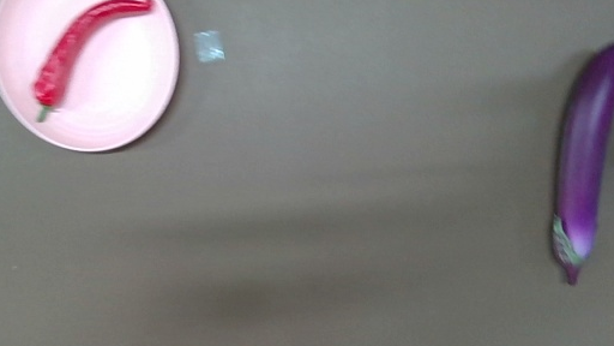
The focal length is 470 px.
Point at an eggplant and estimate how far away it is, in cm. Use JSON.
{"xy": [593, 100], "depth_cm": 45.1}
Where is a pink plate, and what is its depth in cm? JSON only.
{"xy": [124, 76], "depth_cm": 50.2}
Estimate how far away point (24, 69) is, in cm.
50.1
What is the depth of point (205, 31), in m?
0.49
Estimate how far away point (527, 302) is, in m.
0.53
